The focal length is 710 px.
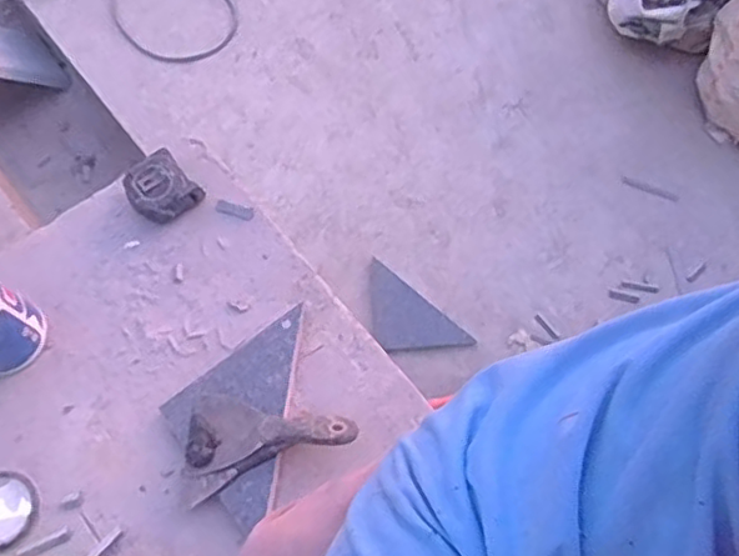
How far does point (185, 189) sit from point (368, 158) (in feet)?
2.684

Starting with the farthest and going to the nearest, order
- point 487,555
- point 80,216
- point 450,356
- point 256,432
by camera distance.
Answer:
1. point 450,356
2. point 80,216
3. point 256,432
4. point 487,555

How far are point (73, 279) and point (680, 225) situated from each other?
1272mm

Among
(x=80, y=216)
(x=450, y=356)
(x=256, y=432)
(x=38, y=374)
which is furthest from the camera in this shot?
(x=450, y=356)

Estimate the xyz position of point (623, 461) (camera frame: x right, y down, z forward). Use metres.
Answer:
(0.086, 0.062, 0.233)

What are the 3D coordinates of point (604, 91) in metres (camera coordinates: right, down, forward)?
(0.590, -0.465, 1.774)

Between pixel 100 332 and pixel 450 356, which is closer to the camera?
pixel 100 332

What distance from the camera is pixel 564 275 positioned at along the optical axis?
1.579 meters

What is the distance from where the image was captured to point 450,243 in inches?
64.69

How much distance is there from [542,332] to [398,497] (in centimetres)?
129.3

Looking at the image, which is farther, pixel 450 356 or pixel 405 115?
pixel 405 115

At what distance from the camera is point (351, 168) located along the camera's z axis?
171.2 cm

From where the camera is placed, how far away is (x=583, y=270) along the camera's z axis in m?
1.577

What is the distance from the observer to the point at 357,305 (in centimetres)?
155.1

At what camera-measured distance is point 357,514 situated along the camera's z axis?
0.308m

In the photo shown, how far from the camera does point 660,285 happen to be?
1.537 metres

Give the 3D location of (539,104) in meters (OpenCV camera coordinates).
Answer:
(0.422, -0.427, 1.756)

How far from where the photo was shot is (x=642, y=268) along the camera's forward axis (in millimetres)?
1556

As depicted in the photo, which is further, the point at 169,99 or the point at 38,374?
the point at 169,99

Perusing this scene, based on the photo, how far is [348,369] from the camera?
2.932 ft

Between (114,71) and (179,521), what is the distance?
53.26 inches

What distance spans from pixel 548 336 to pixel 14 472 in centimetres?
105.1

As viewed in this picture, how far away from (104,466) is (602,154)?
132.8 cm
